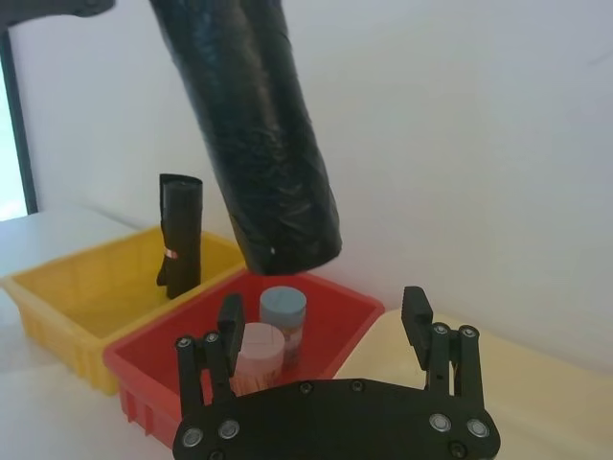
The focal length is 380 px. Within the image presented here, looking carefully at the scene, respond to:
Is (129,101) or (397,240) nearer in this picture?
(397,240)

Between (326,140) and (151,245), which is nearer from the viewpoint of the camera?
(326,140)

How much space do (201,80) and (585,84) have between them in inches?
12.88

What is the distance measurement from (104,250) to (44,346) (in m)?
0.132

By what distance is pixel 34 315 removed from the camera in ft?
1.214

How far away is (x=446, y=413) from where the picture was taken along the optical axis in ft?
0.352

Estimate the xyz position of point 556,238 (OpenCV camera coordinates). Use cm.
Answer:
(24.5, 0.8, 36.7)

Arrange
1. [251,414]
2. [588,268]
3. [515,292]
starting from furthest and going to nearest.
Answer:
[515,292] > [588,268] > [251,414]

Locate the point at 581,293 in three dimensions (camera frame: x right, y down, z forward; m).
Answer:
(0.273, 0.064, 0.372)

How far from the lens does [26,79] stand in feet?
2.500

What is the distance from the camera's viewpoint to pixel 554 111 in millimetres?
329

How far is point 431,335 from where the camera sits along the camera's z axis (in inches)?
5.85

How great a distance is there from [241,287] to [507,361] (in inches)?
12.08

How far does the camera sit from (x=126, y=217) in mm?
718

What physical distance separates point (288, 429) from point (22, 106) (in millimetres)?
982

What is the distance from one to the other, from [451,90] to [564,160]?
0.400 feet

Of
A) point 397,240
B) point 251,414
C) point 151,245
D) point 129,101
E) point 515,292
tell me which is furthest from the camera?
point 129,101

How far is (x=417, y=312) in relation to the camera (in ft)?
0.524

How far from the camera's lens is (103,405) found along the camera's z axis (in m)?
0.352

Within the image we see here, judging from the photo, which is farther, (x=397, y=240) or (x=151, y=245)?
(x=151, y=245)

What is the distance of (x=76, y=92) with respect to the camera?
0.692 metres

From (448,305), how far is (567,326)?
119 mm

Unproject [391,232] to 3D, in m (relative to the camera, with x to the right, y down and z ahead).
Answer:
(0.100, 0.003, 0.456)
